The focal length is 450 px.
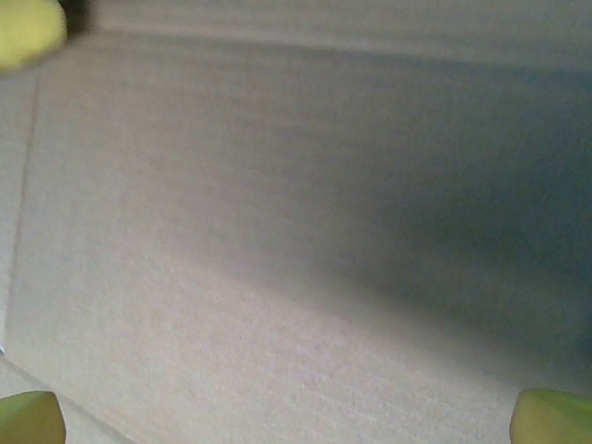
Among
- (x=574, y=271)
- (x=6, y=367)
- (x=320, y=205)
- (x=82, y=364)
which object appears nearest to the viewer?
(x=574, y=271)

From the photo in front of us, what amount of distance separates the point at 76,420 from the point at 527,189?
20.2 cm

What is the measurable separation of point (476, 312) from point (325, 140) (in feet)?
0.226

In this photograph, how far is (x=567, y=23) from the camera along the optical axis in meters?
0.120

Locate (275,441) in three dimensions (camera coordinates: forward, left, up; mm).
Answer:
(153, 7, -76)

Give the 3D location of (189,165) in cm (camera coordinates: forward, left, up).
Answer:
(17.0, 4.0, 2.1)

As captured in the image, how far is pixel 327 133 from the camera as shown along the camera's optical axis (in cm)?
14.7

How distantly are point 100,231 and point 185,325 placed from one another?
58 millimetres

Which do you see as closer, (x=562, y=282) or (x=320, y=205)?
(x=562, y=282)

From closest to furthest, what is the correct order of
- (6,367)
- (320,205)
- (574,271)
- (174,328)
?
(574,271) → (320,205) → (174,328) → (6,367)

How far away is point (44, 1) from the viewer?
174mm

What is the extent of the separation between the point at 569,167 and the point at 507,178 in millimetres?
15

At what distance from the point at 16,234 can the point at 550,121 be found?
224 mm

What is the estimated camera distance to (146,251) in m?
0.178

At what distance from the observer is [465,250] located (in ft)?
0.422

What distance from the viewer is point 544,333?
0.120 meters

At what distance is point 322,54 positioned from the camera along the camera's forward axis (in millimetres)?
148

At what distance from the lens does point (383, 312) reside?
0.138 metres

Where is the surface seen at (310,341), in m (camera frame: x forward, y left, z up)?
(0.148, -0.005, -0.040)

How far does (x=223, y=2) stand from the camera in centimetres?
16.4

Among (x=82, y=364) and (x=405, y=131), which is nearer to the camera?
(x=405, y=131)

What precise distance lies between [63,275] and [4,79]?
0.103 m

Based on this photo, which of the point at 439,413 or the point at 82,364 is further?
the point at 82,364
